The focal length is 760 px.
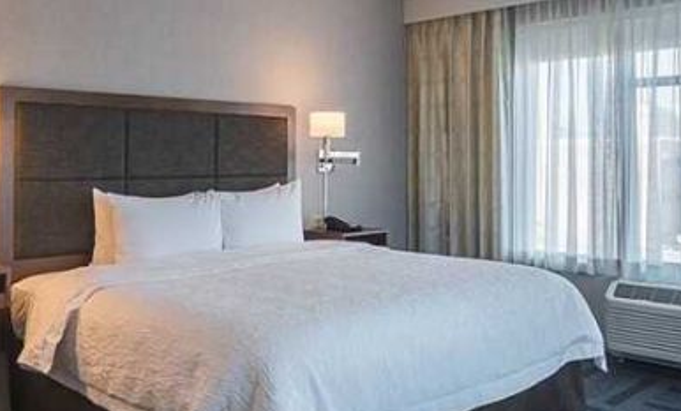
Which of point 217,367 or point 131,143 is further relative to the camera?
point 131,143

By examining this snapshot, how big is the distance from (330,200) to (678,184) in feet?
7.81

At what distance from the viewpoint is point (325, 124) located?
206 inches

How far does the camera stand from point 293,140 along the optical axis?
210 inches

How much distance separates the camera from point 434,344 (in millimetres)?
2953

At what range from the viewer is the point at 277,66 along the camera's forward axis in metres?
5.22

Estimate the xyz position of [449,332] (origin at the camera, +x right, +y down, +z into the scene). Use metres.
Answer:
(0.43, 0.50, 3.03)

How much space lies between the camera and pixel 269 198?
467cm

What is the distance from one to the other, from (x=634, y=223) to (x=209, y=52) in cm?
298

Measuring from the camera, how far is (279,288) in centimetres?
325

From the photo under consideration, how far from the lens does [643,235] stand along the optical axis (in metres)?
4.92

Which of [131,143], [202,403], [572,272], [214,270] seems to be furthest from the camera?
[572,272]

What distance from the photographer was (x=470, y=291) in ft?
10.7

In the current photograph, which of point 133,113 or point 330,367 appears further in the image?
point 133,113

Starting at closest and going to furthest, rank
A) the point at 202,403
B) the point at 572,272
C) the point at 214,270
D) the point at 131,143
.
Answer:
1. the point at 202,403
2. the point at 214,270
3. the point at 131,143
4. the point at 572,272

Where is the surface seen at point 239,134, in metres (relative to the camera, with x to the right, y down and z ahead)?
(-0.66, -0.47, 4.94)

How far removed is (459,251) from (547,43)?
67.1 inches

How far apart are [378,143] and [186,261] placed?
2.54 meters

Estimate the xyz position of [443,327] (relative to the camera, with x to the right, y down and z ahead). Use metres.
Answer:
(0.41, 0.48, 3.02)

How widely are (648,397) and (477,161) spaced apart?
6.97 ft

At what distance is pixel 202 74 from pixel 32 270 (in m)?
1.55

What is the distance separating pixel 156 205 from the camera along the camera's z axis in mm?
4133
